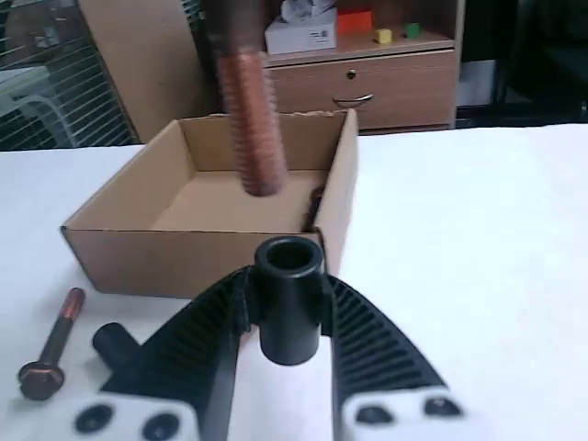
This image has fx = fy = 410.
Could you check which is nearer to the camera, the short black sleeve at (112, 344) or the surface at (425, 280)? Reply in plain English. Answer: Closer: the short black sleeve at (112, 344)
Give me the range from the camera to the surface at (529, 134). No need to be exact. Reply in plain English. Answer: About 37 centimeters.
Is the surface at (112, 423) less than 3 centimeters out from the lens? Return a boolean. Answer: false
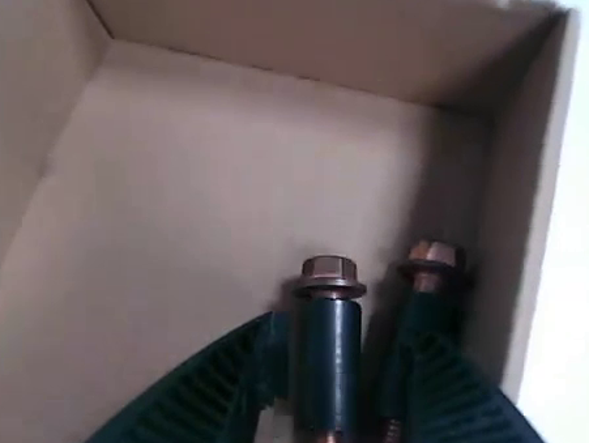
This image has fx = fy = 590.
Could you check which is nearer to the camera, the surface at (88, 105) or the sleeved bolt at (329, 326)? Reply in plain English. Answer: Closer: the sleeved bolt at (329, 326)
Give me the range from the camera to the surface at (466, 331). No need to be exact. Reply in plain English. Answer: About 16 centimeters.
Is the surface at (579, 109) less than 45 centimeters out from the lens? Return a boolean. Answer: true
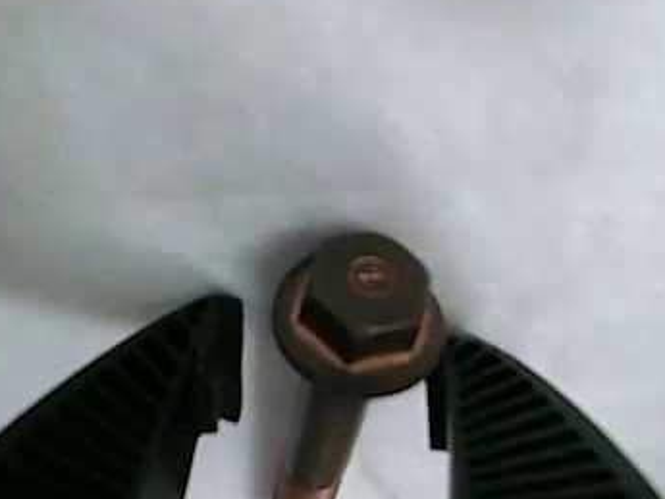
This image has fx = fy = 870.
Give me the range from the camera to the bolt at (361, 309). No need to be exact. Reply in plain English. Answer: About 11 centimeters.
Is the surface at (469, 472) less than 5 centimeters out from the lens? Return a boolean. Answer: false
